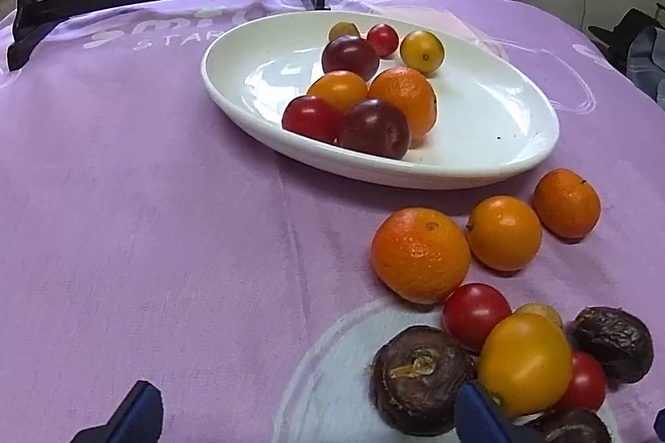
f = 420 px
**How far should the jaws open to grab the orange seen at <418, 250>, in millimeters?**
41 millimeters, roughly.

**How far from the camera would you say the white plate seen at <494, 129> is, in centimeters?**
It's about 27.4 centimeters away.

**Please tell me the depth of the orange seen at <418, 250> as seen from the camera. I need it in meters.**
Depth: 0.167 meters.

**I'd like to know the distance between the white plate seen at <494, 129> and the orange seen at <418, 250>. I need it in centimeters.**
Estimated: 17.1 centimeters.

